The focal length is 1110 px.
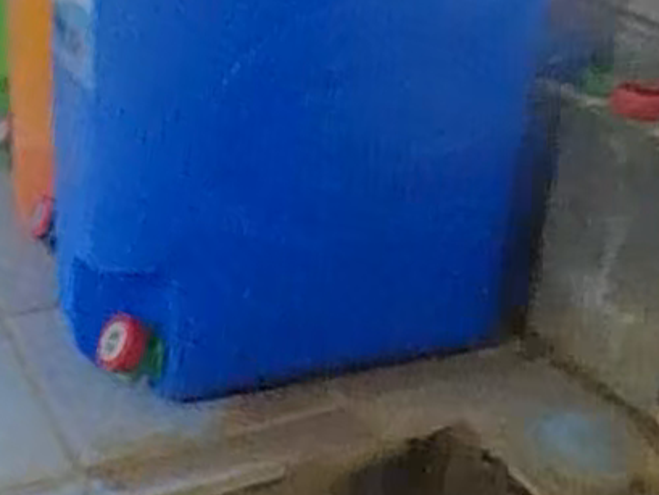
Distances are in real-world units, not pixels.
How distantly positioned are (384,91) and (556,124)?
0.154m

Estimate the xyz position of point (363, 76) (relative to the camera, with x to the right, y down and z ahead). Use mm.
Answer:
(23, -116, 750)

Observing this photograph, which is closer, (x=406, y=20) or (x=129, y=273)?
(x=406, y=20)

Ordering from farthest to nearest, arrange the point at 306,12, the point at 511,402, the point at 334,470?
the point at 511,402 > the point at 334,470 > the point at 306,12

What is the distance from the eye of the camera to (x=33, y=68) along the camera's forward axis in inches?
32.59

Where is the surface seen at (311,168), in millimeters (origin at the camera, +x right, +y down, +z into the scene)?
(-13, -57, 801)

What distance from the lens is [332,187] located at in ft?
2.671

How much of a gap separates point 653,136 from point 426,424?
255 mm

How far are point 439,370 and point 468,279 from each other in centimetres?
7.3

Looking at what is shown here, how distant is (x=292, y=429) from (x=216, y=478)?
0.231ft

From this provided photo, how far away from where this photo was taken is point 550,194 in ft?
2.794

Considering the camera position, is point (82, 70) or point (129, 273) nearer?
point (82, 70)

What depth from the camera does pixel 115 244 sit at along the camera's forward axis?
853 millimetres

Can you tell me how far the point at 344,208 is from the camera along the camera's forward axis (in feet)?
2.718

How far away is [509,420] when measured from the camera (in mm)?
816

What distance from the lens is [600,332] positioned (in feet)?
2.792

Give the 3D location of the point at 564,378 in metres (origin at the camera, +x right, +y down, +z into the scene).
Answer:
(0.176, 0.097, 0.858)

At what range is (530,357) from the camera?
2.886ft

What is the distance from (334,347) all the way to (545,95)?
0.823 ft

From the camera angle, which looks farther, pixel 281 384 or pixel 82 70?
pixel 281 384

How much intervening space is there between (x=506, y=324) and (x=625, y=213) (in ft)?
0.454

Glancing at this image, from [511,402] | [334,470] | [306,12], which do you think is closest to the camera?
[306,12]

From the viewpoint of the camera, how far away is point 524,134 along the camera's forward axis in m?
0.851
